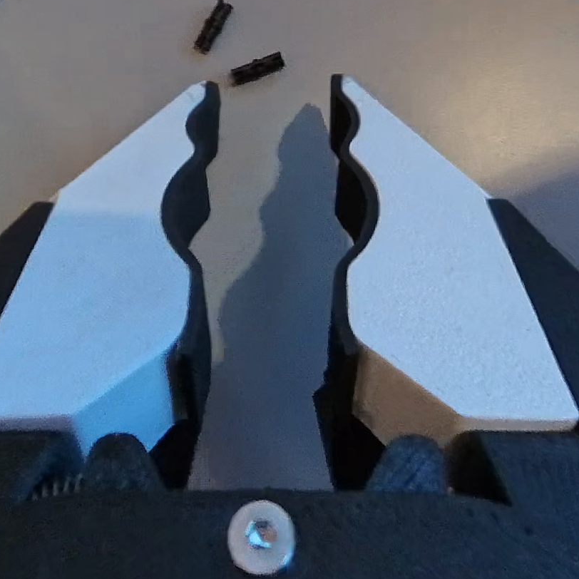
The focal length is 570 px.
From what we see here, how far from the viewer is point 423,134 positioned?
16.5cm

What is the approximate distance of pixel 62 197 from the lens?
0.308 ft

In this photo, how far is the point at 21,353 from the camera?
7.4 cm

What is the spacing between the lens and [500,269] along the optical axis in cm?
8.4

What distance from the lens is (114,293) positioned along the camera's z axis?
8.1 cm

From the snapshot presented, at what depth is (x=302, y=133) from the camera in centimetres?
16.7

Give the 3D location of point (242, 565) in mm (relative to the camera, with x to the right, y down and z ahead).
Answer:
(-4, 22, 58)

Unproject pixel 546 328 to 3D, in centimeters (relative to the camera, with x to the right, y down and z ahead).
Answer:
(3.2, 0.4, 7.7)

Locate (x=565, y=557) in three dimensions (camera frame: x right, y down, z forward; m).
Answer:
(0.023, 0.021, 0.057)

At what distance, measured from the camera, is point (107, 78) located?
0.553 ft

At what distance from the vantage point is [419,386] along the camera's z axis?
2.82 inches

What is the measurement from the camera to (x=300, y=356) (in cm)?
17.6
